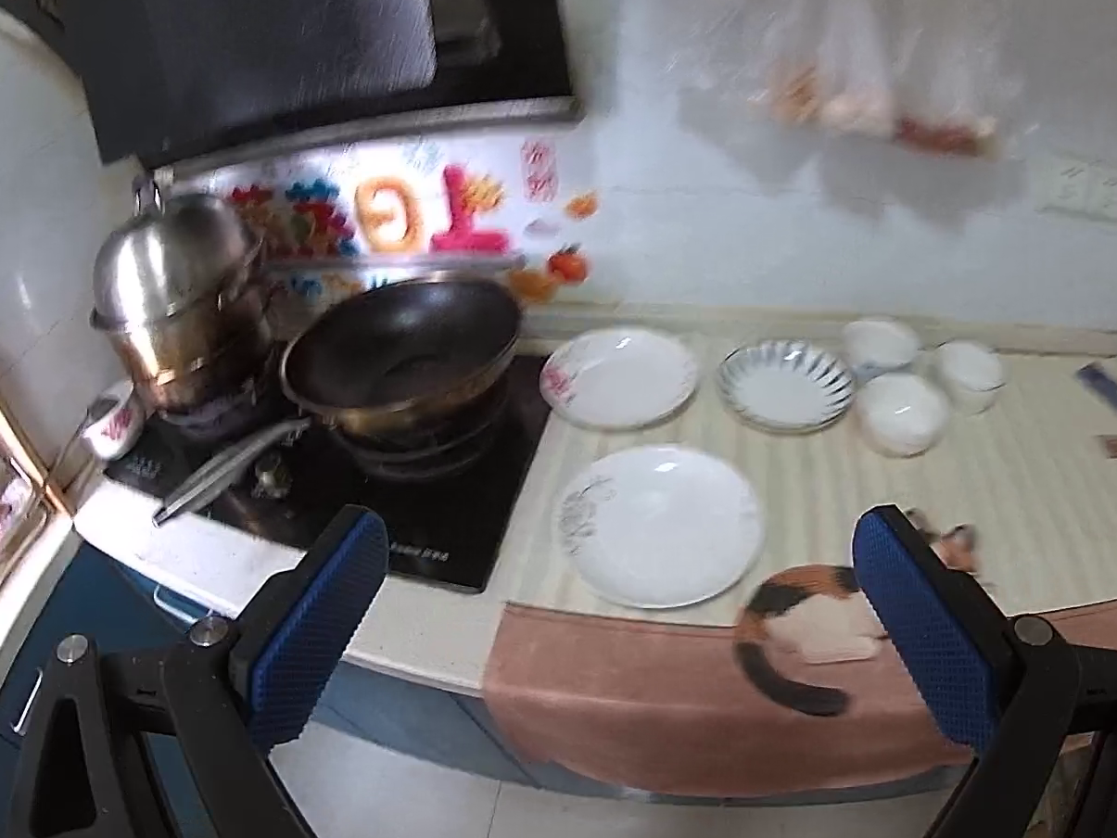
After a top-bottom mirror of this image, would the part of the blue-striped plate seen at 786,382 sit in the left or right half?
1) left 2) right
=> 2)
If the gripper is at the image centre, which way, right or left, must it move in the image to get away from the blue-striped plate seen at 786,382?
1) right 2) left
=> 2)
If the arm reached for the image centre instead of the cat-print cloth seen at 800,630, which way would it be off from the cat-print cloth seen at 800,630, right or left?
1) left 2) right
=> 1)
